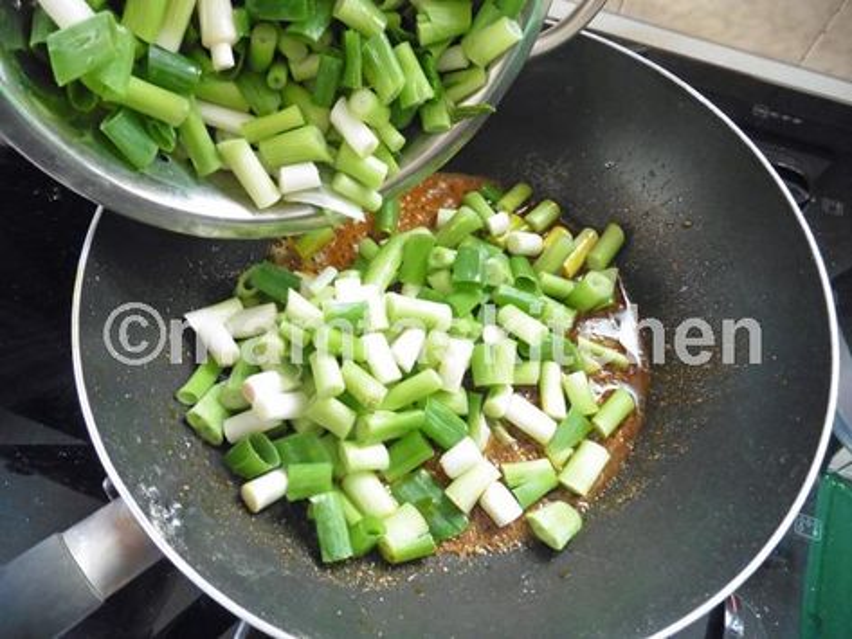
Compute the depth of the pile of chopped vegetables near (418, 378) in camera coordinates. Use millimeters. 490 mm
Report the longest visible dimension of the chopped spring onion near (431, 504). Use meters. 0.030 m
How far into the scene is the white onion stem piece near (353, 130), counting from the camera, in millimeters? 458 mm
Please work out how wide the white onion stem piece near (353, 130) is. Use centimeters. 0.9 cm
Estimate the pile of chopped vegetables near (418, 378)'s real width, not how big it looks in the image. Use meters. 0.174 m
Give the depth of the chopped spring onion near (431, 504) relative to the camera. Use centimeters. 48.9 cm
